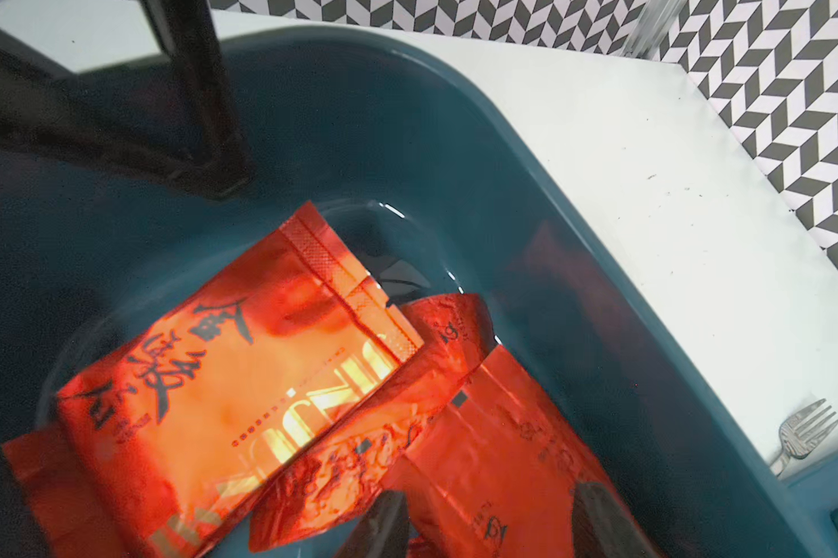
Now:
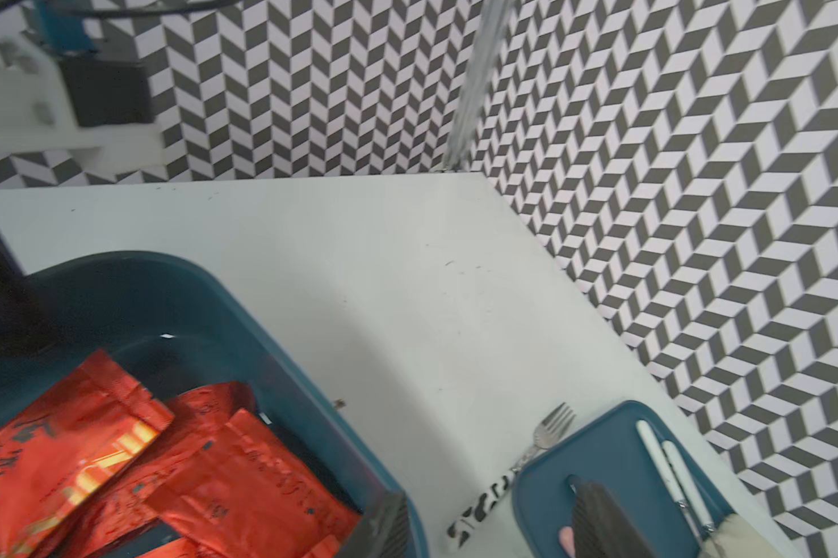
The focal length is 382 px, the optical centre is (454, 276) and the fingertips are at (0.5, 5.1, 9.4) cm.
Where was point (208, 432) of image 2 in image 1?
[455, 373]
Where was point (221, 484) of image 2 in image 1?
[489, 475]
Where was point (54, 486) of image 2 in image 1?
[252, 424]
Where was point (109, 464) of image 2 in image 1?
[329, 405]
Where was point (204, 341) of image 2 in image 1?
[418, 220]
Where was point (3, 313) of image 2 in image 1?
[173, 108]
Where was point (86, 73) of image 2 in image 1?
out of view
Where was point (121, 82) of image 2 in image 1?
out of view
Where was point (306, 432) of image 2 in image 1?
[582, 400]
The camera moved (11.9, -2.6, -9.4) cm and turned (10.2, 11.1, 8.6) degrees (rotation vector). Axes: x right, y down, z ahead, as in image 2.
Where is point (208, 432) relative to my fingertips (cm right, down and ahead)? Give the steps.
Same point in image 1: (455, 373)
Lens distortion: small
Corrected for the turn = (455, 373) rotated by (-10.2, -11.1, -8.6) degrees = (399, 456)
Disparity in x = 399 - 208 = 191 px
Pixels from centre = 399 - 454 = -55 px
Depth = (focal length * move right - pixels from centre * move ahead) / disparity = (382 * 11.9 - (-55) * (-9.4)) / 191 = (4545.8 - 517) / 191 = 4028.8 / 191 = 21.1 cm
Right of the camera ~ -13.7 cm
Down from the camera ~ 8.1 cm
From the fingertips = (right, down, depth) - fingertips = (-13.7, 8.1, 21.1) - (0.5, 5.1, 9.4) = (-14.2, 3.0, 11.7) cm
Would the fingertips close on that exact spot? no
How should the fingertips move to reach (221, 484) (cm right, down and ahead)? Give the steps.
Same point in image 1: (489, 475)
Lens distortion: small
Corrected for the turn = (489, 475) rotated by (-10.2, -11.1, -8.6) degrees = (453, 566)
Disparity in x = 453 - 221 = 232 px
Pixels from centre = 453 - 454 = -1 px
Depth = (focal length * move right - pixels from centre * move ahead) / disparity = (382 * 11.9 - (-1) * (-9.4)) / 232 = (4545.8 - 9.4) / 232 = 4536.4 / 232 = 19.6 cm
Right of the camera ~ -12.0 cm
Down from the camera ~ 10.0 cm
From the fingertips = (right, down, depth) - fingertips = (-12.0, 10.0, 19.6) - (0.5, 5.1, 9.4) = (-12.5, 4.9, 10.2) cm
Would the fingertips close on that exact spot? no
